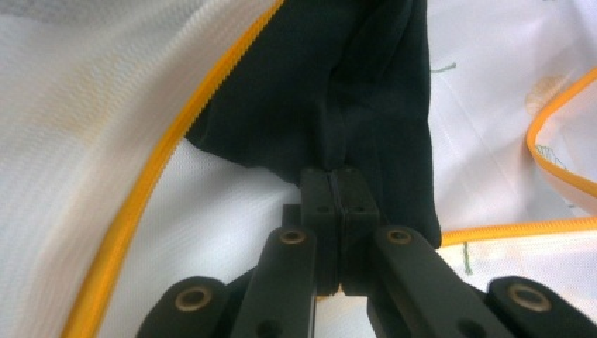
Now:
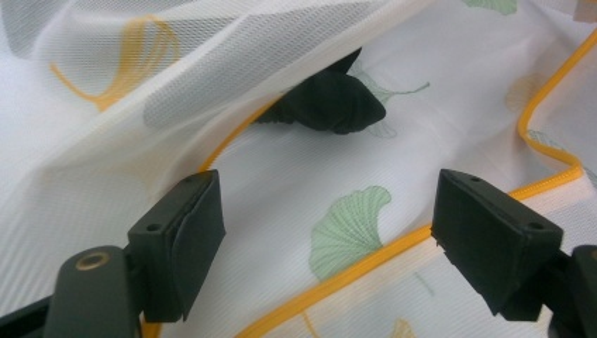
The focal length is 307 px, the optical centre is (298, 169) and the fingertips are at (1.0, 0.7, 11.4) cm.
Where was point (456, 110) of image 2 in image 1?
[476, 103]
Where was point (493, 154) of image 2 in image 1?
[504, 164]
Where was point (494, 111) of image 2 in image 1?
[512, 113]
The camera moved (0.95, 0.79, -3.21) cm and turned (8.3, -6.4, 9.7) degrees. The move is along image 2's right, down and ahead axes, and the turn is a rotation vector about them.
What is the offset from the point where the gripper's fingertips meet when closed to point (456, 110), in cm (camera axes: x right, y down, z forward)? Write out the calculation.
In image 1: (476, 103)
Lens distortion: small
Corrected for the turn = (476, 103) rotated by (-8.3, 6.4, -9.7) degrees = (508, 112)
Shift in x = 508 − 456 = 52 px
Pixels from centre = 508 − 298 = 210 px
Depth = (focal length × move right − pixels from centre × move ahead) ÷ shift = (307 × 0.95 − 210 × (-3.21)) ÷ 52 = (291.65 − (-674.1)) ÷ 52 = 965.75 ÷ 52 = 18.6 cm
Right of the camera = (x − centre x) × depth ÷ focal length = (456 − 298) × 18.6 ÷ 307 = 9.6 cm
Down from the camera = (y − centre y) × depth ÷ focal length = (110 − 169) × 18.6 ÷ 307 = -3.6 cm
From the fingertips = (right, down, depth) − fingertips = (9.6, -3.6, 18.6) − (1.0, 0.7, 11.4) = (8.6, -4.3, 7.2) cm
Between the fingers? no
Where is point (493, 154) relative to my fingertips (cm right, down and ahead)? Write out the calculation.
In image 1: (504, 164)
Lens distortion: small
Corrected for the turn = (504, 164) rotated by (-8.3, 6.4, -9.7) degrees = (557, 169)
Shift in x = 557 − 493 = 64 px
Pixels from centre = 557 − 298 = 259 px
Depth = (focal length × move right − pixels from centre × move ahead) ÷ shift = (307 × 0.95 − 259 × (-3.21)) ÷ 64 = (291.65 − (-831.39)) ÷ 64 = 1123.04 ÷ 64 = 17.5 cm
Right of the camera = (x − centre x) × depth ÷ focal length = (493 − 298) × 17.5 ÷ 307 = 11.1 cm
Down from the camera = (y − centre y) × depth ÷ focal length = (154 − 169) × 17.5 ÷ 307 = -0.9 cm
From the fingertips = (right, down, depth) − fingertips = (11.1, -0.9, 17.5) − (1.0, 0.7, 11.4) = (10.1, -1.6, 6.1) cm
Between the fingers? no
